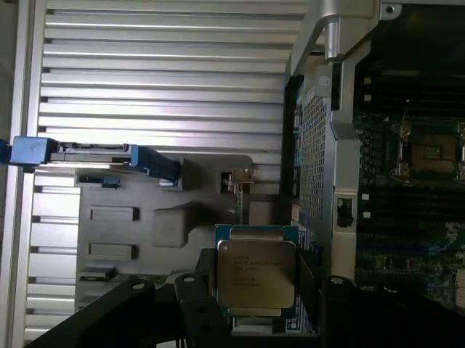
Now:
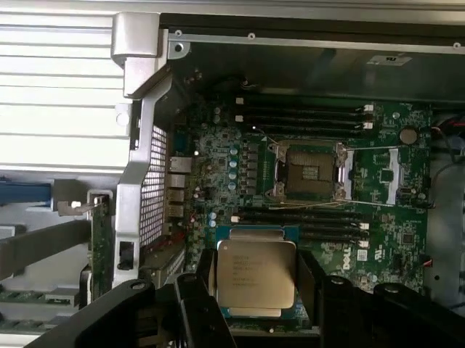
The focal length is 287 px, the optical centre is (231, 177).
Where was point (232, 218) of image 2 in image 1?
[363, 196]
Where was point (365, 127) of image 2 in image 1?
out of view
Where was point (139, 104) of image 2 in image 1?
[338, 67]
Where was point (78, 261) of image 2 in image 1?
[195, 243]
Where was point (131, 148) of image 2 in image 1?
[332, 109]
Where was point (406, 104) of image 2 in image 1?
out of view
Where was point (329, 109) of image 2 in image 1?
[450, 90]
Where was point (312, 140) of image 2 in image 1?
[434, 120]
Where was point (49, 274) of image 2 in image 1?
[164, 257]
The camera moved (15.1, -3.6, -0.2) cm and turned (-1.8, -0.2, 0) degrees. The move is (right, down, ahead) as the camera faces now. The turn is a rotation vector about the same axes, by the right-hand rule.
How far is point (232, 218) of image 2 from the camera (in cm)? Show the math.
In image 1: (363, 196)
Lens distortion: small
Corrected for the turn = (363, 196) rotated by (1.8, 0.2, 0) degrees = (364, 187)
Disparity in x = 364 - 232 = 132 px
Pixels from centre = 364 - 231 = 133 px
Depth = (focal length * move right - pixels from centre * move ahead) / disparity = (287 * 15.1 - 133 * (-0.2)) / 132 = (4333.7 - (-26.6)) / 132 = 4360.3 / 132 = 33.0 cm
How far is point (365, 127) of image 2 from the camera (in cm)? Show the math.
In image 1: out of view, so can't triangulate
Depth ~ 32.6 cm
